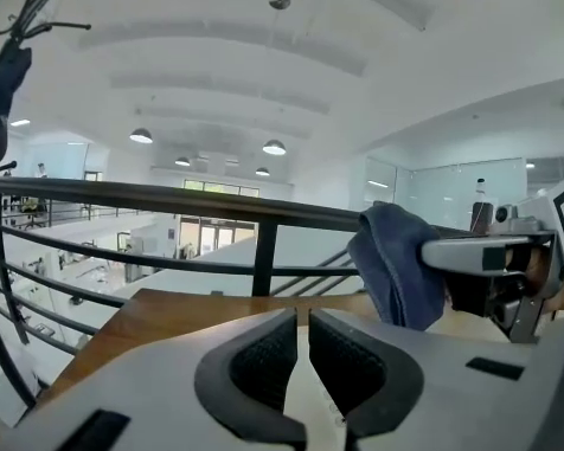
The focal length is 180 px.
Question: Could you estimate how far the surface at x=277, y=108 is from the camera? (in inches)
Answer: 180.2 inches from the camera.

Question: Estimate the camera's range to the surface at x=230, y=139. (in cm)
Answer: Roughly 573.8 centimetres.

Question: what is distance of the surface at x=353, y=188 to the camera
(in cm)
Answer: The depth is 424.8 centimetres.

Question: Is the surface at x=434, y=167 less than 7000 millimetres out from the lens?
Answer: Yes

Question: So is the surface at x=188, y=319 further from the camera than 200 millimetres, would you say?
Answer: Yes

